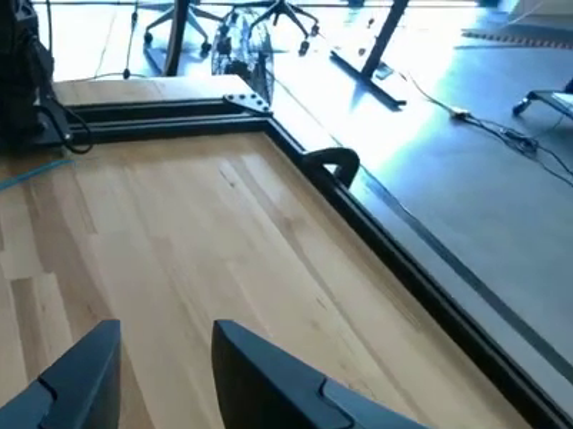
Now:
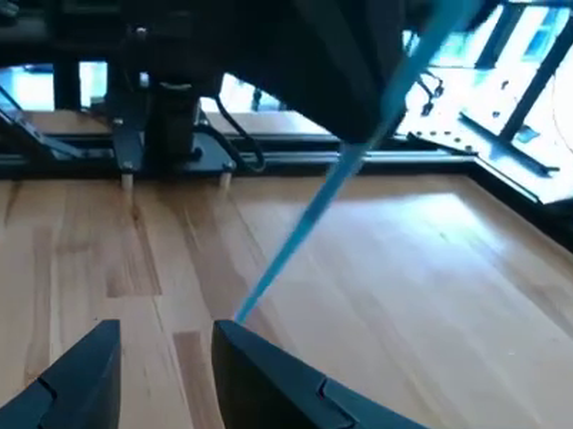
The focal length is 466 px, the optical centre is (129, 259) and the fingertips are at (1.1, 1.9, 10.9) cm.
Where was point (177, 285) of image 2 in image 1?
[20, 253]
